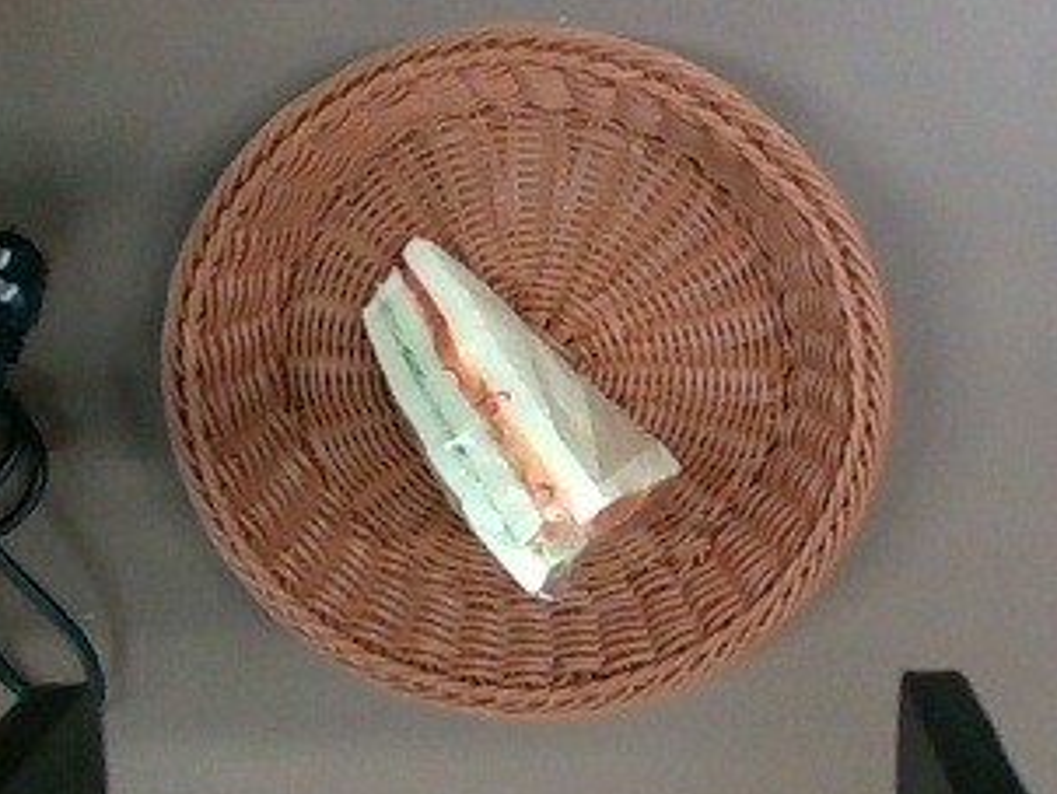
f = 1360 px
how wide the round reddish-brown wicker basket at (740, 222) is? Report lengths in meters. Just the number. 0.29
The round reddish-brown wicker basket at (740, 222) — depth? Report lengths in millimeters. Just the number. 573
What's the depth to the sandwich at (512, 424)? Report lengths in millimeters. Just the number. 503
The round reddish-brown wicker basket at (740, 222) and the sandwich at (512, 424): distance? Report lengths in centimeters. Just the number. 14
